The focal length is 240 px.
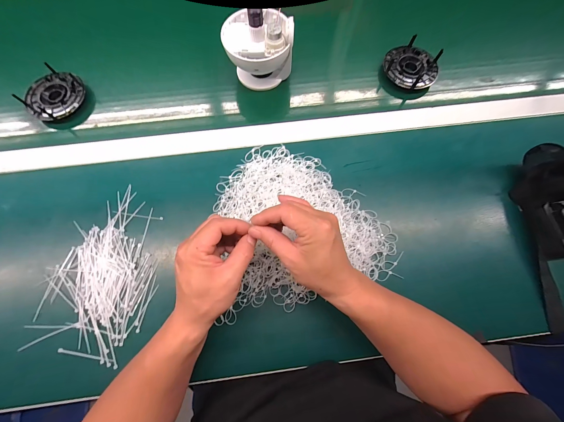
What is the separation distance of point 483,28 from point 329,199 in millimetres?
514

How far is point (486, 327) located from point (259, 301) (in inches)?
12.83

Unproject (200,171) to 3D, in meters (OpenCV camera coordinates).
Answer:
(-0.138, -0.066, 0.411)

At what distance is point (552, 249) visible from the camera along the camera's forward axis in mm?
354

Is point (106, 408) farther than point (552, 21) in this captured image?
No

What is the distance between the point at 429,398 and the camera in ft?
0.909

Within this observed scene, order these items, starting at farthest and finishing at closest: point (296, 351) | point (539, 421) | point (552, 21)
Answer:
point (552, 21) → point (296, 351) → point (539, 421)

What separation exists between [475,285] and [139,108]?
63.9cm

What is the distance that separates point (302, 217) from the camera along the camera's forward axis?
0.811 ft

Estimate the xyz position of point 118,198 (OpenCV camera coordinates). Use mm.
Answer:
(-264, -20, 394)

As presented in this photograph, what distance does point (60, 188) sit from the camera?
0.403 meters

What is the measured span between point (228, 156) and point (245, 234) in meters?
0.190

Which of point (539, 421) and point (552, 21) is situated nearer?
point (539, 421)

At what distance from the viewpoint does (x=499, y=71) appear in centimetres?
45.2

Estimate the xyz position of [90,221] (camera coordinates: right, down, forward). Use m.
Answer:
(-0.300, 0.017, 0.384)

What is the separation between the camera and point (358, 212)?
0.383 metres

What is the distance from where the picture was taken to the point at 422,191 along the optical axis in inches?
15.76

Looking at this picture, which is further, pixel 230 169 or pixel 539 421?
pixel 230 169

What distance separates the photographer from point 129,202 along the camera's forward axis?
15.48 inches

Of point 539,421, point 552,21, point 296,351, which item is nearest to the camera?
point 539,421

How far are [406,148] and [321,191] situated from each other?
0.544 feet

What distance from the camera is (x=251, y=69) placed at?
0.406 metres

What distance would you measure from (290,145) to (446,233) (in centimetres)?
28.8
